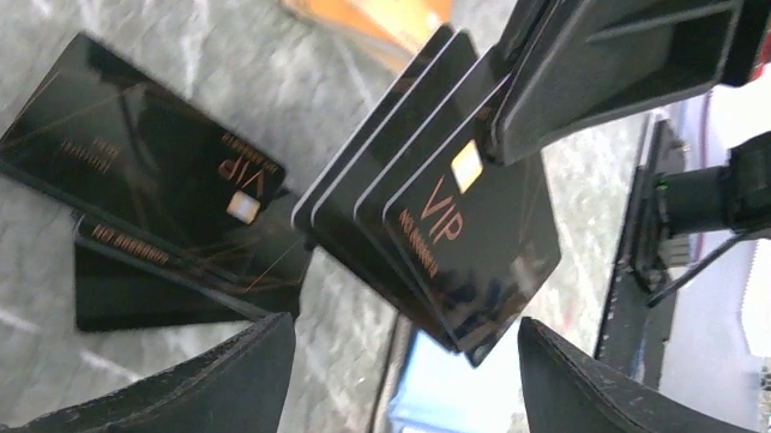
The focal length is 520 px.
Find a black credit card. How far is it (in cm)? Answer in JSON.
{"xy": [439, 41], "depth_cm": 11.6}
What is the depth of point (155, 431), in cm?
7.4
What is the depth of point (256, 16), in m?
0.23
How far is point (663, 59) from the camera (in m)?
0.15
